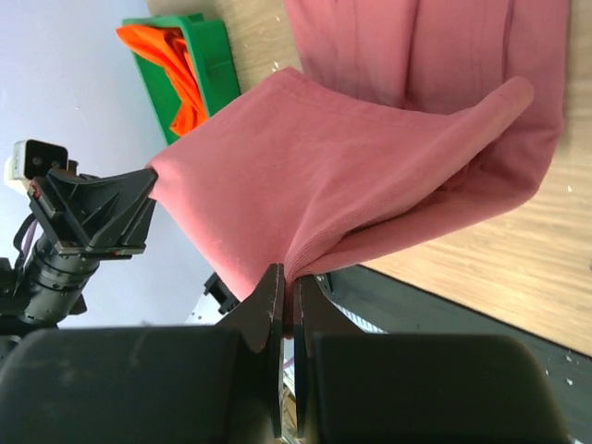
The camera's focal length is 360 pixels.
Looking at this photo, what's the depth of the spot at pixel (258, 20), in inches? 16.3 inches
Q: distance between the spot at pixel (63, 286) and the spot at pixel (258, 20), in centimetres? 35.2 centimetres
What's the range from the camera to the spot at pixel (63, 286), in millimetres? 345 millimetres
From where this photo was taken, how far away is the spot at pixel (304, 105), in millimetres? 301 millimetres
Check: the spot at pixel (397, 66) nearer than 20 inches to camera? yes
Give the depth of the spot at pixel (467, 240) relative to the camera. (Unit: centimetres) 33.4 centimetres
